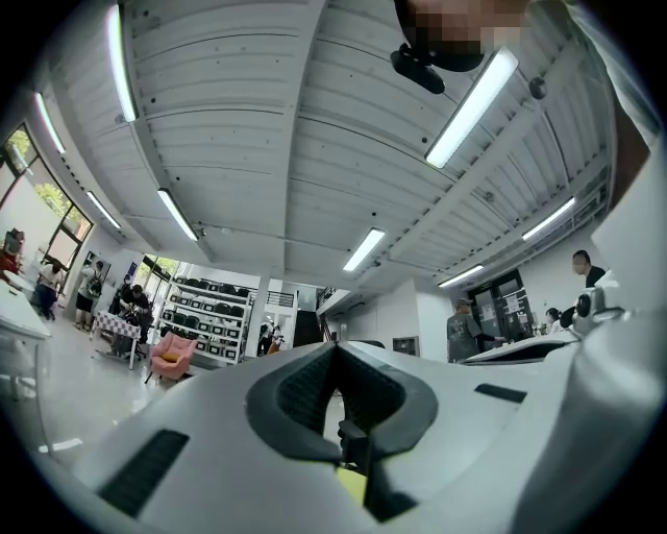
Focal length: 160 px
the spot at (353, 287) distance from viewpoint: 170 in
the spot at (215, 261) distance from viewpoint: 131 in
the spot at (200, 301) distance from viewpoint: 101 in
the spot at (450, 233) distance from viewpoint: 92 in
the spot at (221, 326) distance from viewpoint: 100 in
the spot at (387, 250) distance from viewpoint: 115 in
